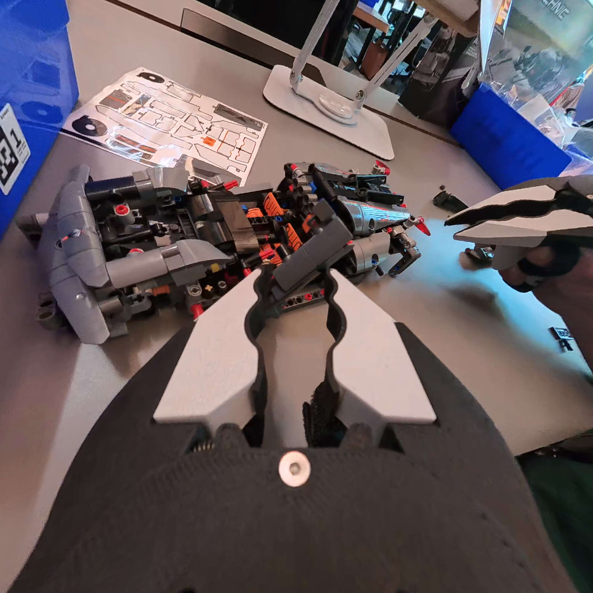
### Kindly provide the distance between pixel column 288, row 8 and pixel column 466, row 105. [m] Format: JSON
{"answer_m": 0.80}

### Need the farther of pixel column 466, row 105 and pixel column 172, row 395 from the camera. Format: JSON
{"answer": "pixel column 466, row 105"}

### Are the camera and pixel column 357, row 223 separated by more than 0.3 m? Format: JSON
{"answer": false}

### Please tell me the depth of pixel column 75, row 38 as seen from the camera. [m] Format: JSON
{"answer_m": 0.26}

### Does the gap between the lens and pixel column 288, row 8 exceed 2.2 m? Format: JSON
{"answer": false}

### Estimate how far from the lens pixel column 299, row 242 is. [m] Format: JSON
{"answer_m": 0.17}

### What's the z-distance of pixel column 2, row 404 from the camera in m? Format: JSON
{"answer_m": 0.11}

